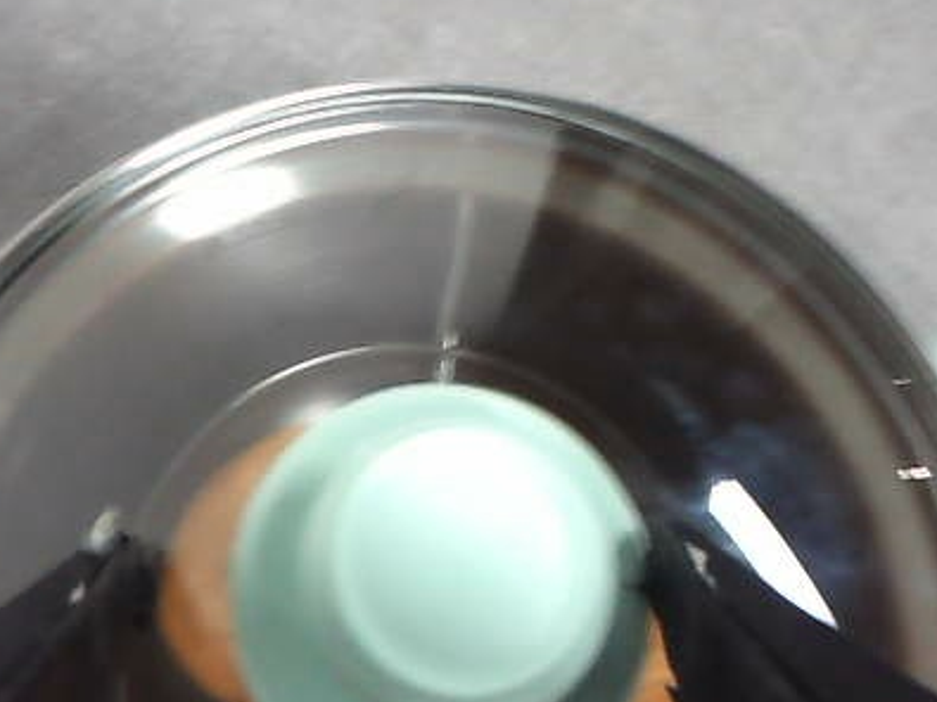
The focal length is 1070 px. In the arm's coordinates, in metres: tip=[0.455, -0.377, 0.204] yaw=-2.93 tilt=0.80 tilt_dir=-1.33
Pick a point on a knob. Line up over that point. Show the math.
Knob: at (440, 565)
Spot straight below the gripper: (406, 563)
Error right in the picture ≈ 0.004 m
Error up in the picture ≈ -0.003 m
Picture right, in the arm's axes = (cos(yaw), sin(yaw)) = (cos(-2.93), sin(-2.93)) = (-0.978, -0.210)
Picture up, in the arm's axes = (-sin(yaw), cos(yaw)) = (0.210, -0.978)
Move = error right * picture right + error up * picture up = 0.004 * (-0.978, -0.210) + (-0.003) * (0.210, -0.978) = (-0.005, 0.002) m
New position = tip + move = (0.455, -0.377) + (-0.005, 0.002) = (0.450, -0.375) m
Distance to move = sqrt((-0.005)^2 + 0.002^2) = 0.005 m
Lined up before moving (within 0.02 m)? 0.005 < 0.02, so yes
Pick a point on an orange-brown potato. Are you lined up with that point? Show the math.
Orange-brown potato: at (202, 553)
Spot straight below the gripper: (406, 563)
Error right in the picture ≈ -0.032 m
Error up in the picture ≈ 0.011 m
Picture right, in the arm's axes = (cos(yaw), sin(yaw)) = (cos(-2.93), sin(-2.93)) = (-0.978, -0.210)
Picture up, in the arm's axes = (-sin(yaw), cos(yaw)) = (0.210, -0.978)
Move = error right * picture right + error up * picture up = -0.032 * (-0.978, -0.210) + 0.011 * (0.210, -0.978) = (0.034, -0.004) m
New position = tip + move = (0.455, -0.377) + (0.034, -0.004) = (0.489, -0.381) m
Distance to move = sqrt(0.034^2 + (-0.004)^2) = 0.034 m
Lined up (within 0.02 m)? 0.034 >= 0.02, so no
